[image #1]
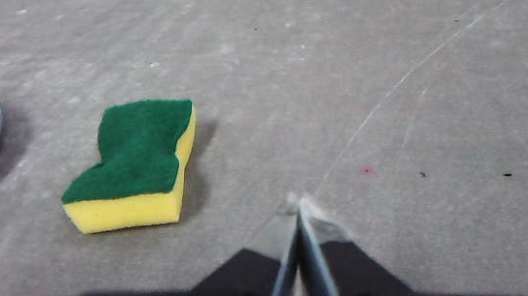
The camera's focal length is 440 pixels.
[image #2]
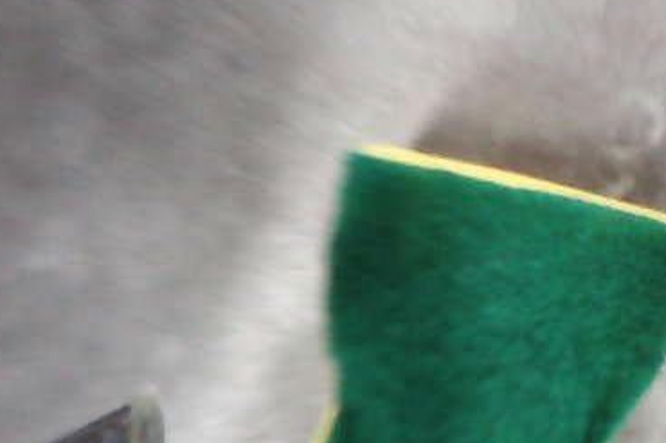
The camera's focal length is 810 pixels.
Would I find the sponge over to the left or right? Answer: right
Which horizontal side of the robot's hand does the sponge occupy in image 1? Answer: left
